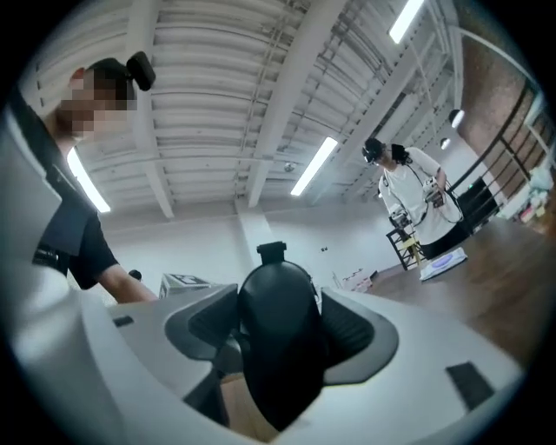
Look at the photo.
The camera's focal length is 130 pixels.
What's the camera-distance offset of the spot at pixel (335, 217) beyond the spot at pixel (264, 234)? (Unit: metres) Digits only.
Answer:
1.39
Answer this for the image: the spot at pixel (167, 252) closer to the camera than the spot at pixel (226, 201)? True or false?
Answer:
True.
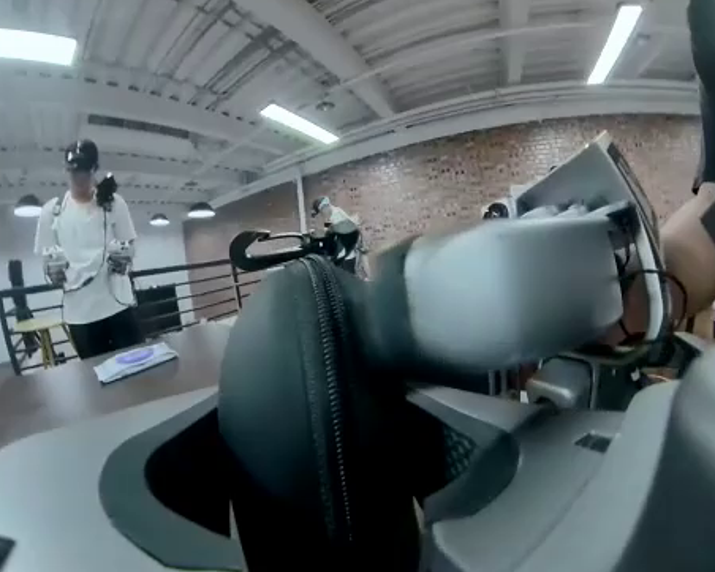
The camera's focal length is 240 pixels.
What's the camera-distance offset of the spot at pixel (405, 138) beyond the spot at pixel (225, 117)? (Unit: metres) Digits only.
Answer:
0.87
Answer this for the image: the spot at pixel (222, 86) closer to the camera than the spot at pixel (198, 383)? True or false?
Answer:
False.
